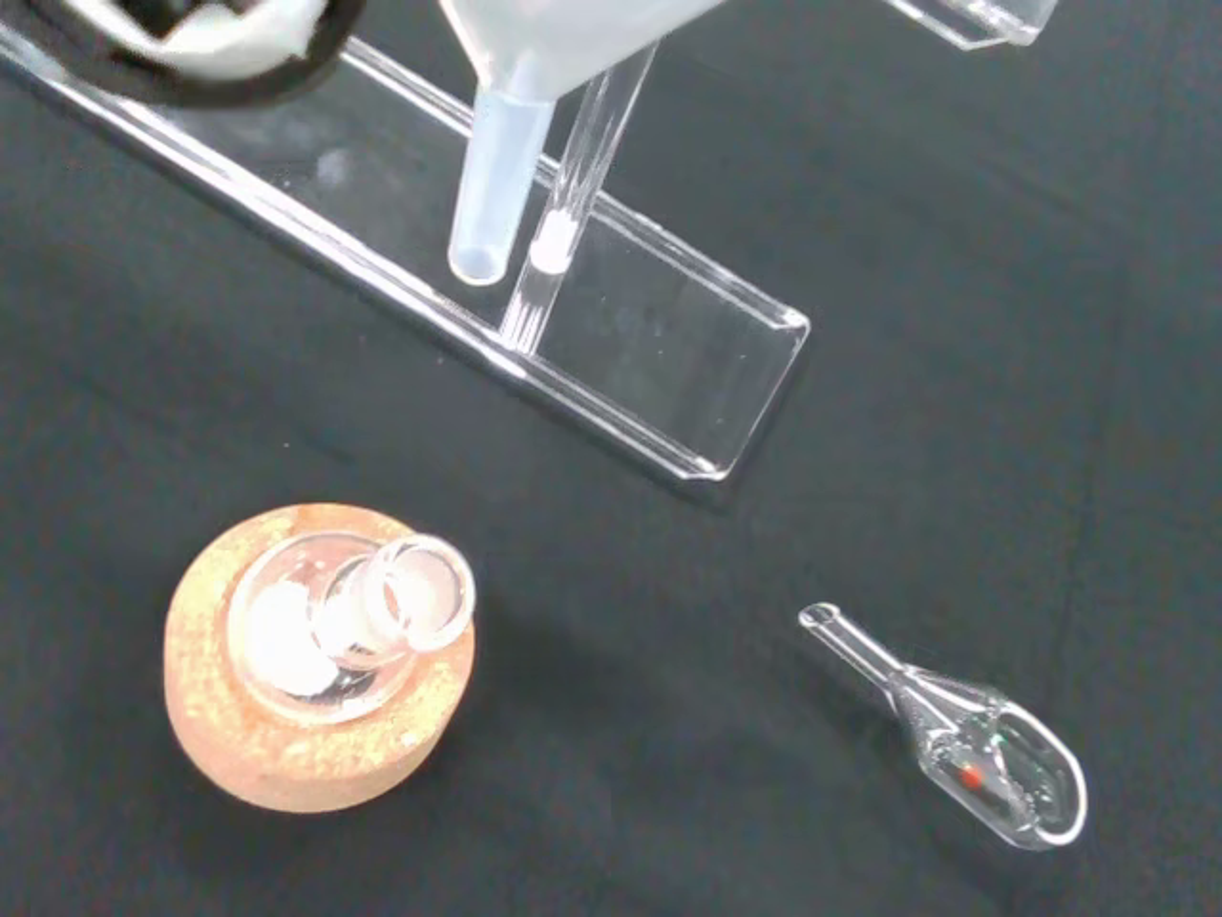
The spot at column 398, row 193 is 0.0 cm above the work surface.
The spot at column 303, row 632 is 3.1 cm above the work surface.
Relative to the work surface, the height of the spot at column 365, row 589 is 8.0 cm.
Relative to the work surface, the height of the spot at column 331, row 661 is 3.1 cm.
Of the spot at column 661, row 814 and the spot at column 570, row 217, the spot at column 570, row 217 is higher.
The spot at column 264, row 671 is 2.5 cm above the work surface.
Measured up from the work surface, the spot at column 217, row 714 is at 2.1 cm.
